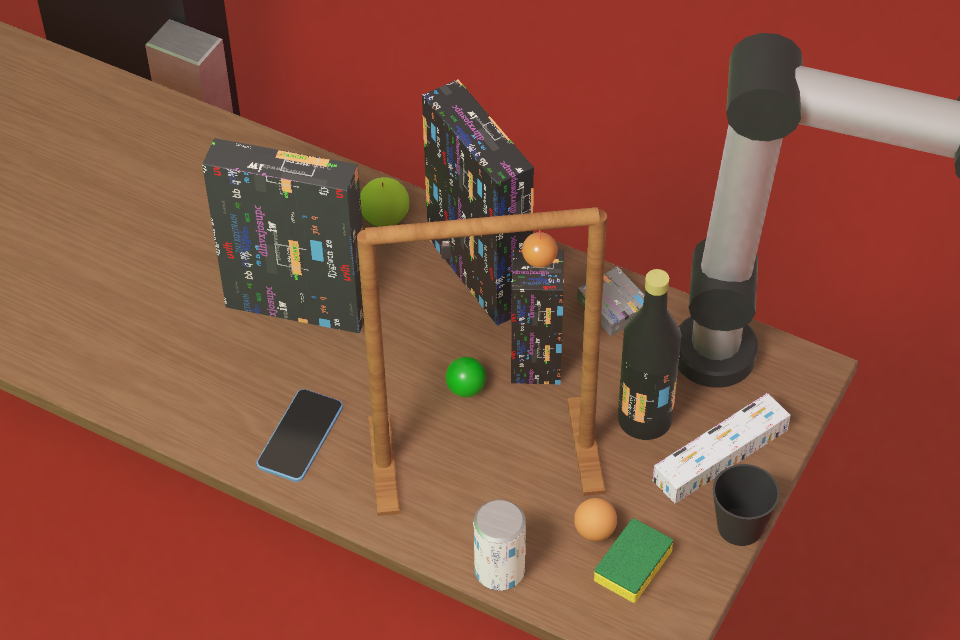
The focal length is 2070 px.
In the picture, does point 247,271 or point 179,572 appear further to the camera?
point 179,572

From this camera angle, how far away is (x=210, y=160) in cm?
276.6

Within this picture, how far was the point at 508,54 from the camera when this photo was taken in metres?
4.607

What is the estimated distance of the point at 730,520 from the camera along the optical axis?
2.679m

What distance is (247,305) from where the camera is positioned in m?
2.981

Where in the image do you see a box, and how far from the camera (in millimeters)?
(475, 188), 2814 millimeters

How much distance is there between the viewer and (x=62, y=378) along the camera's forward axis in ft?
9.581

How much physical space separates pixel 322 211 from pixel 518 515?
1.628ft

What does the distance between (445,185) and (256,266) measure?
0.289m

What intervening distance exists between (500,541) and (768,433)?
444 mm

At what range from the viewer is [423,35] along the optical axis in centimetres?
464.8

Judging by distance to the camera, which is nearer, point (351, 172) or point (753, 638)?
point (351, 172)

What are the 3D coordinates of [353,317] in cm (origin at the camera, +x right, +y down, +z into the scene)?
(-18.0, -0.4, 293.9)

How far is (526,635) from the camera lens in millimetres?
3677

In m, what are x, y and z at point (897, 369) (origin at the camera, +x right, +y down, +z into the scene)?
(0.817, 0.097, 4.043)

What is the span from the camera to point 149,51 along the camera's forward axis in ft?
12.635

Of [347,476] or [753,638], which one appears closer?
[347,476]

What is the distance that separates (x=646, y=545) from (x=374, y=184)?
28.14 inches
